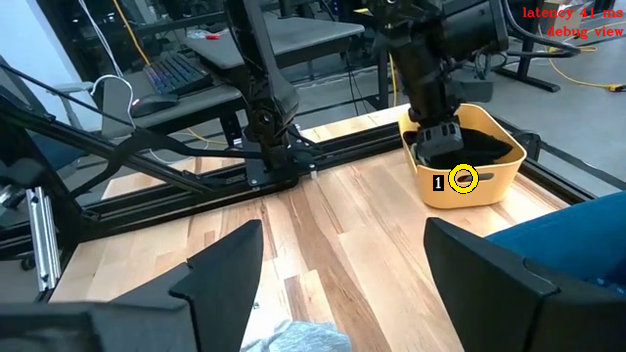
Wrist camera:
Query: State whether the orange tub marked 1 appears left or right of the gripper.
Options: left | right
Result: right
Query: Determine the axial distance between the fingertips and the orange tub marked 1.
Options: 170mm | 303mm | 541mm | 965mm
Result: 303mm
